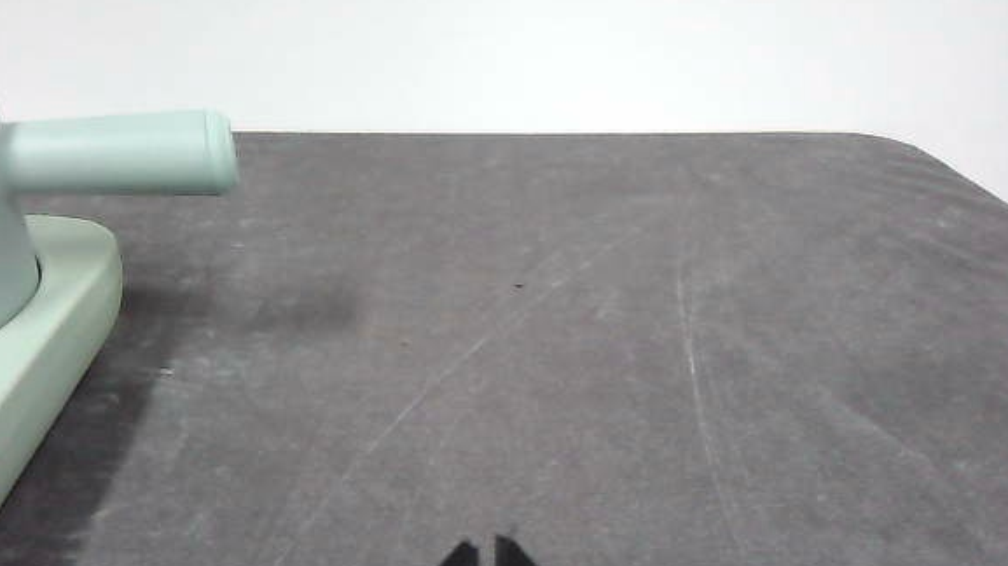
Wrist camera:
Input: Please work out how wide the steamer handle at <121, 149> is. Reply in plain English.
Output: The real-world width of the steamer handle at <121, 149> is close to 2.8 centimeters.
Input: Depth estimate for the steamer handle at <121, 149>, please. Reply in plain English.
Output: The depth of the steamer handle at <121, 149> is 28.8 centimeters.
